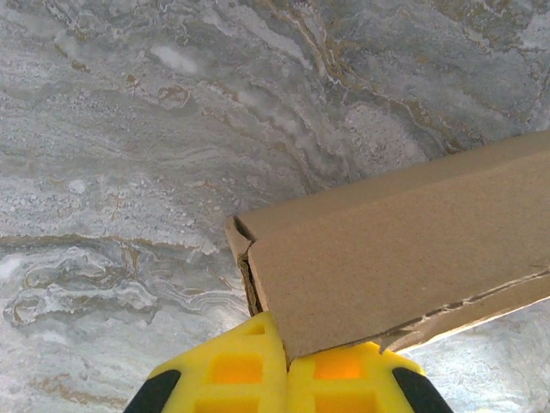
Q1. What's the camera depth reading for the spot at pixel [298, 338], in metres?
A1. 0.074

Q2. What's the camera depth reading for the spot at pixel [226, 243], in metres?
A2. 0.266

Q3. What's the camera depth reading for the spot at pixel [291, 15], in metres?
A3. 0.252

Q4. What's the camera depth reading for the spot at pixel [278, 197], in metres?
A4. 0.270

Q5. What's the camera depth reading for the spot at pixel [94, 292], in metres?
A5. 0.251

Q6. What's the camera depth reading for the spot at pixel [357, 43], in metres?
A6. 0.265

Q7. Report the depth value at the spot at pixel [385, 281]. Report lengths in metres.
A7. 0.084

Q8. How far does the spot at pixel [226, 243] sit from the spot at pixel [291, 15], in metres?
A8. 0.181

